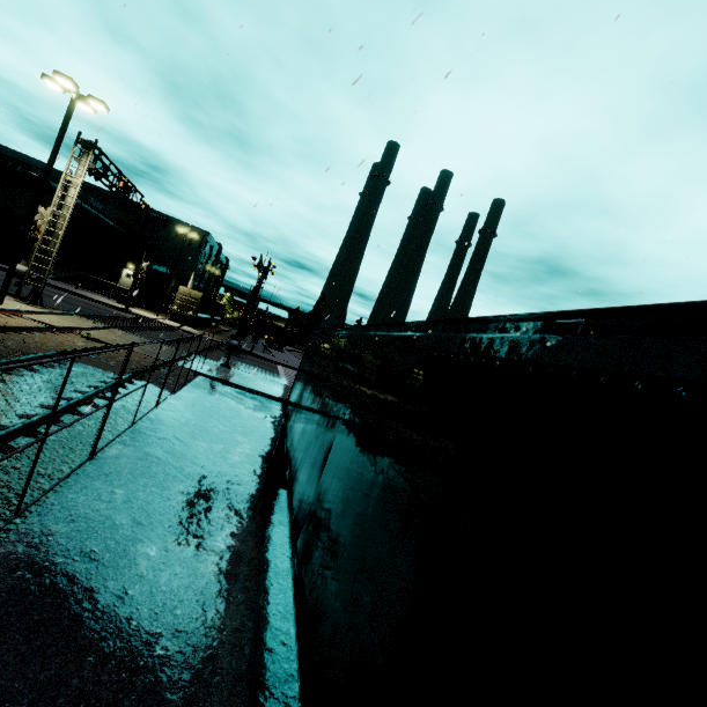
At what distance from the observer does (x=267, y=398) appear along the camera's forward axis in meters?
18.2

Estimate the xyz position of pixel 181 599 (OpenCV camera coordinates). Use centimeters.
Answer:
(-216, 309, 457)

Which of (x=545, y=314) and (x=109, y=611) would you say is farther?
(x=109, y=611)

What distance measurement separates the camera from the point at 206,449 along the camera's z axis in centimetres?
949

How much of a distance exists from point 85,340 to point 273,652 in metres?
16.1

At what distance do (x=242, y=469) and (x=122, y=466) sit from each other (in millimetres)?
3115

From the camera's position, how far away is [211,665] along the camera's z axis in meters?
3.87

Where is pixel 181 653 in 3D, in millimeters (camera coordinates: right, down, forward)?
(-1843, 3196, 3890)

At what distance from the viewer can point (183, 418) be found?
34.1 ft

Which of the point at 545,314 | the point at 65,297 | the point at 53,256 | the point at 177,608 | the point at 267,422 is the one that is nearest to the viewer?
the point at 545,314

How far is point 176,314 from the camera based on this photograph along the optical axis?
43.0m

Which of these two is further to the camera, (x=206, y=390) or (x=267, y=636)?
(x=206, y=390)

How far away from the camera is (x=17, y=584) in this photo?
362 cm

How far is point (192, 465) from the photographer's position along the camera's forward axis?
8.18 m

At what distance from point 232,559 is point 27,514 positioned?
273 centimetres

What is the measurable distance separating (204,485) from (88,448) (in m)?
2.24

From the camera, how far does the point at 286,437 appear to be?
334 inches

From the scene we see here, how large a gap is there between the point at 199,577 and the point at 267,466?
4.96 metres

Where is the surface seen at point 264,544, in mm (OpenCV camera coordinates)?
(-1566, 3337, 6397)

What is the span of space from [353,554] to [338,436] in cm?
162

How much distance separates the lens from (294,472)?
19.7ft

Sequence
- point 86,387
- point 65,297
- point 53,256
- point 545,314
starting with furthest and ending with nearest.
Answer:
point 65,297 > point 53,256 > point 86,387 > point 545,314
